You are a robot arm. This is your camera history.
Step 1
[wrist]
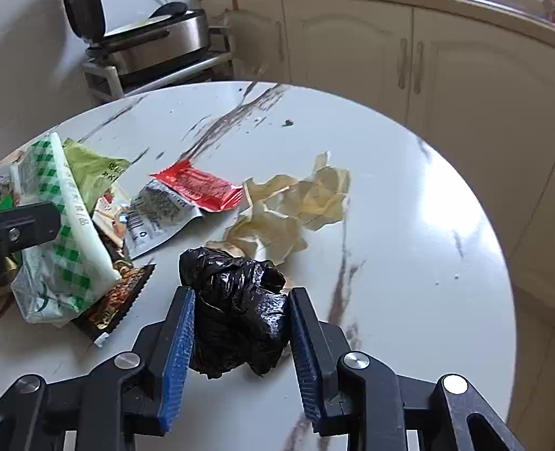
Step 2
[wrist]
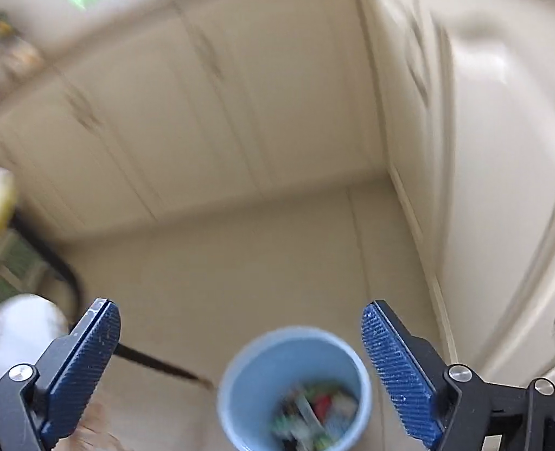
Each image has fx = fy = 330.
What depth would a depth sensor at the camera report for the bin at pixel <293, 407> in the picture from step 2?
65.8 centimetres
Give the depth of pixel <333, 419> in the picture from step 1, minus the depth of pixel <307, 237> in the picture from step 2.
-100.8 centimetres
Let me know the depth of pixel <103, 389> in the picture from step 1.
6.3 centimetres
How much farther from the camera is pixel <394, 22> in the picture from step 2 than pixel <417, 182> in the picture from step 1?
25.5 centimetres
